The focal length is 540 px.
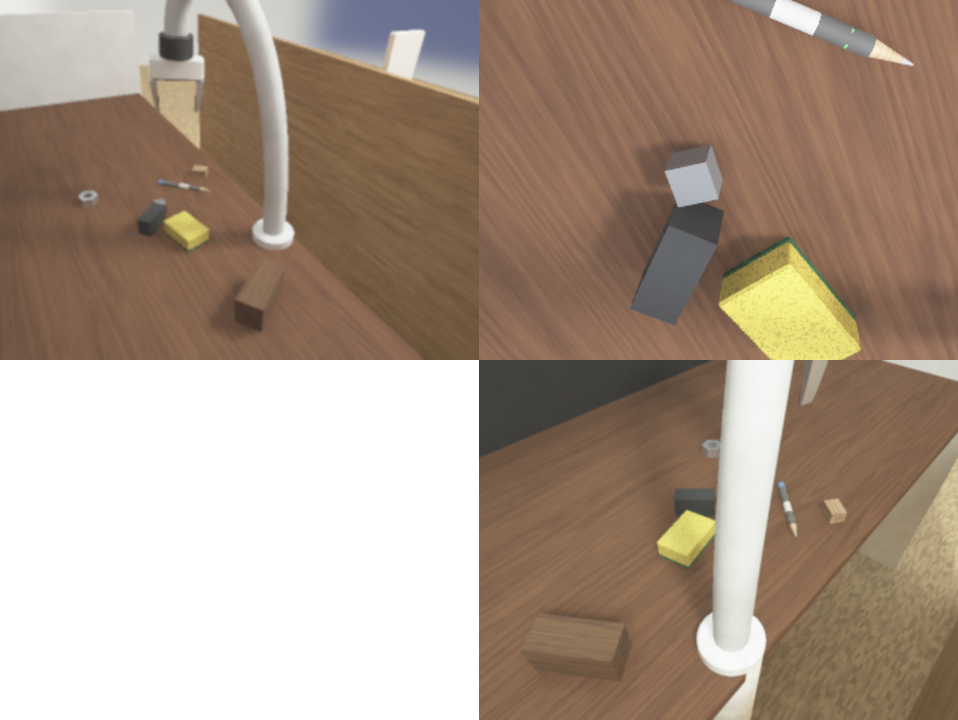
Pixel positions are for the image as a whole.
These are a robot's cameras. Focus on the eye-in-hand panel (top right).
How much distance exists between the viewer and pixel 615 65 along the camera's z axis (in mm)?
319

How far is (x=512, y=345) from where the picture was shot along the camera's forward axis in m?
0.435

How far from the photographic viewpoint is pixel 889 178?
0.333 metres

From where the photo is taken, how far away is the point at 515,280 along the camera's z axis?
404 millimetres

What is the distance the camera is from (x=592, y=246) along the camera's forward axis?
382 millimetres

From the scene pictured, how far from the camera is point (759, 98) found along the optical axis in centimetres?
31.8
